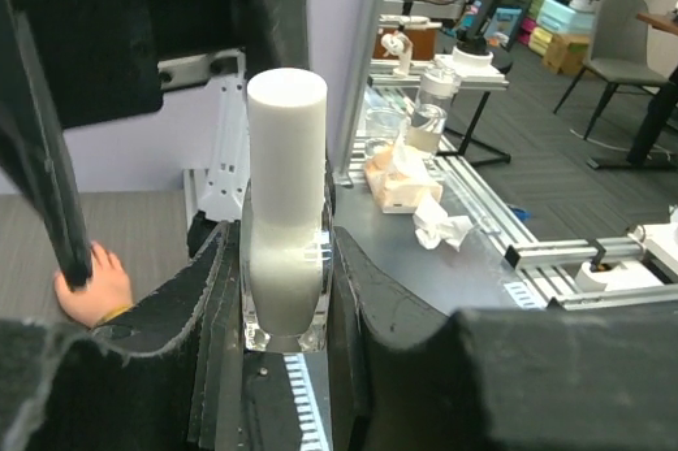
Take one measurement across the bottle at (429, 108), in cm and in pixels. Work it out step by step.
True size ≈ 6.3 cm
Edge pixels: (415, 104), (446, 114)
Size in pixels = √((446 - 415)² + (114 - 104)²) = 33 px
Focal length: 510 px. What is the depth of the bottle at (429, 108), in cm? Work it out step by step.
Distance from the camera = focal length × true size / size in pixels = 510 × 6.3 / 33 = 97.4 cm
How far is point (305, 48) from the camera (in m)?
0.15
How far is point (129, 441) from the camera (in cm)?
5.1
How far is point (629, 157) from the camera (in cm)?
298.5
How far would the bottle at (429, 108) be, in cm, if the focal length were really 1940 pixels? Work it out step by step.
Distance from the camera = focal length × true size / size in pixels = 1940 × 6.3 / 33 = 370.4 cm
